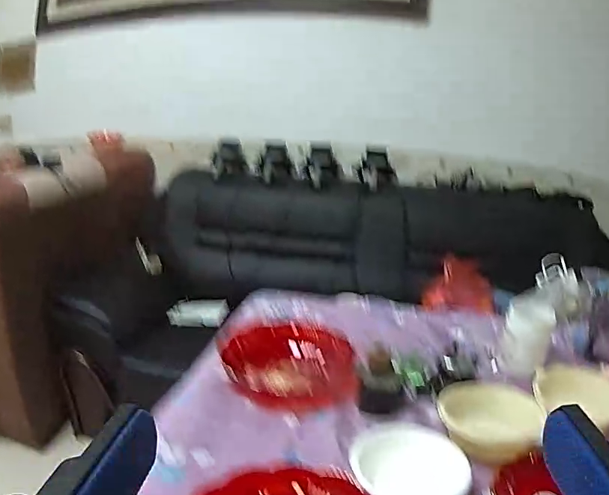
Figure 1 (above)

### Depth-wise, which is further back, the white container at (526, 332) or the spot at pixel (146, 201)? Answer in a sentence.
That would be the spot at pixel (146, 201).

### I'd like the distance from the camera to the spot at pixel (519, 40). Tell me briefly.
1.63 m.

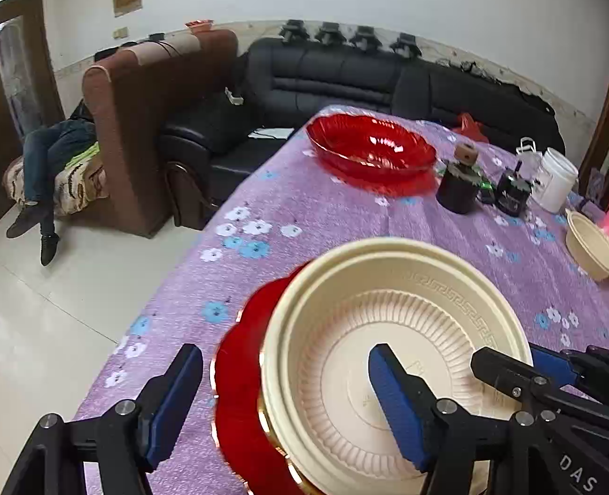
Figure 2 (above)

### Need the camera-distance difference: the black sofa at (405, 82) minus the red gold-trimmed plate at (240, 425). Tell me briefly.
About 1.05 m further away.

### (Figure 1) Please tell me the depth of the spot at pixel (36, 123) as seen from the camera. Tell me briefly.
Roughly 2.08 m.

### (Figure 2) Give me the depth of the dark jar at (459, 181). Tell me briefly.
Somewhere near 0.34 m.

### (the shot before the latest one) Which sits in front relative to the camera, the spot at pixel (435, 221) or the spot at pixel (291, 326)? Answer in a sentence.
It looks like the spot at pixel (291, 326) is nearer.

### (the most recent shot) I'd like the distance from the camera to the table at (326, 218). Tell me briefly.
Somewhere near 0.32 m.

